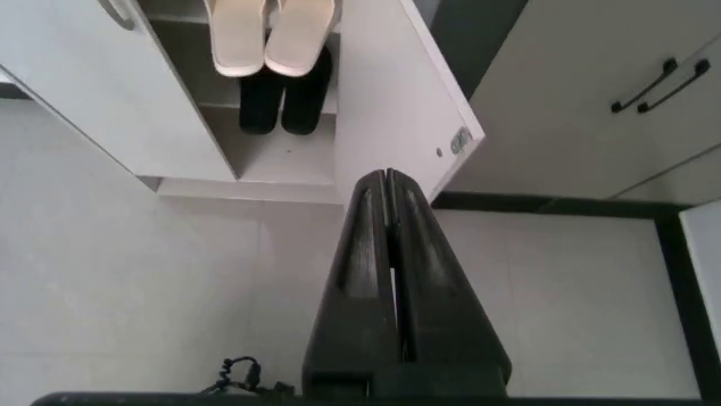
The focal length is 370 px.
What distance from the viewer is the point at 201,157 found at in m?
0.882

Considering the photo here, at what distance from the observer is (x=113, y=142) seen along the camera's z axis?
0.845m

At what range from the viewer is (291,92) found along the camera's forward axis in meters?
0.746

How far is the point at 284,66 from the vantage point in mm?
529

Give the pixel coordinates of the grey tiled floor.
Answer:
(133,296)

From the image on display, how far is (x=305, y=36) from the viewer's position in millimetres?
538

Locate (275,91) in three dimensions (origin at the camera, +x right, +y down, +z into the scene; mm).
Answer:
(-172, -225, 748)

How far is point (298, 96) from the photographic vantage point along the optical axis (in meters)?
0.745

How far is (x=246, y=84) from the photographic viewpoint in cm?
73.2

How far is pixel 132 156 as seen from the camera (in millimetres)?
912

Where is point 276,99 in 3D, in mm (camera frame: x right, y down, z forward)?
(-170, -210, 751)
